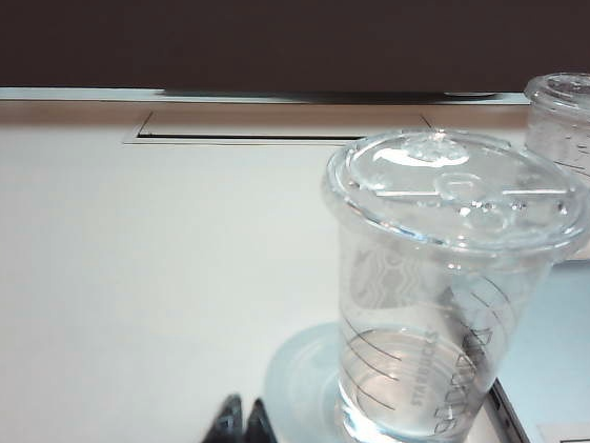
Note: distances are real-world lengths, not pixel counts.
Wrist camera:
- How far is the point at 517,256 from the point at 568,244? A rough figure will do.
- 20 mm
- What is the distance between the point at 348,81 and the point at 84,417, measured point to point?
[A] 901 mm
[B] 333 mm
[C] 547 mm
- [C]
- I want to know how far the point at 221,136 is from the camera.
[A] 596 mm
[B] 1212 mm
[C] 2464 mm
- [A]
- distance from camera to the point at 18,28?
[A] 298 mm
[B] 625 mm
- [B]
